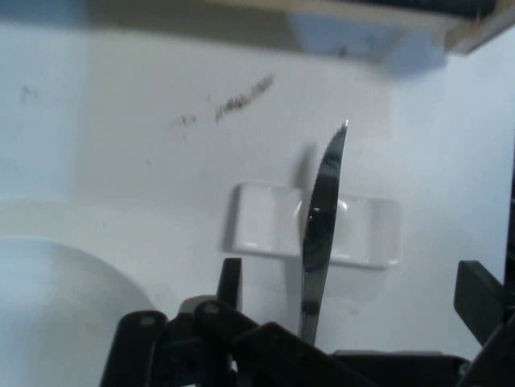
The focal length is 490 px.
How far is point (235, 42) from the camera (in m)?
0.30
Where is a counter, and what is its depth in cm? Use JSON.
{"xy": [234, 100], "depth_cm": 29.6}
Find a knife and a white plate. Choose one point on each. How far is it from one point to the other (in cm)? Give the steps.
Knife: at (321, 218), depth ≈ 27.4 cm
White plate: at (56, 306), depth ≈ 26.8 cm
Difference across the image ≈ 15.3 cm
Depth difference = 27.4 - 26.8 = 0.6 cm
Total distance = sqrt(difference across the image^2 + depth difference^2) = sqrt(15.3^2 + 0.6^2) = 15.3 cm
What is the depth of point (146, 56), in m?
0.29
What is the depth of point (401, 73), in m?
0.31
